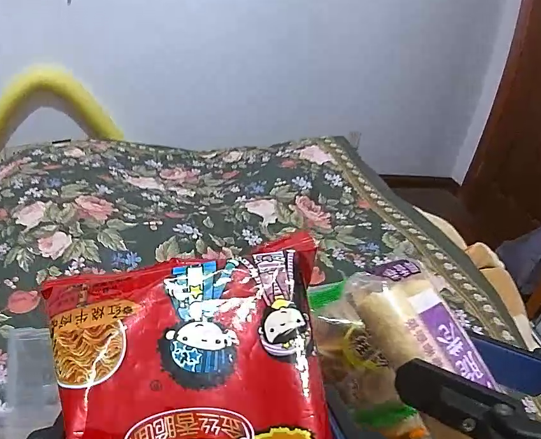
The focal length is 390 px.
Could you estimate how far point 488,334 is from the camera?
1.109ft

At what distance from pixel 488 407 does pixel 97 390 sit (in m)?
0.119

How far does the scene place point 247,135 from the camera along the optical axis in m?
1.528

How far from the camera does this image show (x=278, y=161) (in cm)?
57.9

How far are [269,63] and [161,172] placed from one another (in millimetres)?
974

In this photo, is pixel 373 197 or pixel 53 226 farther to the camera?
pixel 373 197

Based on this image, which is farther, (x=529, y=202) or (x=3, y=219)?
(x=529, y=202)

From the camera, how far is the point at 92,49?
3.543 ft

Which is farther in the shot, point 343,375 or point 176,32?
point 176,32

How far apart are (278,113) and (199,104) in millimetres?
326

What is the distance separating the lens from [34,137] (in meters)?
1.124

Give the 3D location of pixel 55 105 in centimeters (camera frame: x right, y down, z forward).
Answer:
(-67.5, -40.4, 110.5)

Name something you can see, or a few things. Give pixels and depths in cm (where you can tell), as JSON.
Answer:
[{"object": "cracker pack", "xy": [403, 340], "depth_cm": 14.3}, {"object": "yellow padded hoop", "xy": [41, 104]}, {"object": "red noodle-snack bag", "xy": [194, 403], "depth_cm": 8.2}]

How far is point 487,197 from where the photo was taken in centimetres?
197.2

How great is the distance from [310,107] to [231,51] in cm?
41.9

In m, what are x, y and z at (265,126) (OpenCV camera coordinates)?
(-0.013, -0.374, 1.540)

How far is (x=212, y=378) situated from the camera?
0.088 metres

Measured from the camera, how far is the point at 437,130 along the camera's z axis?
1969mm
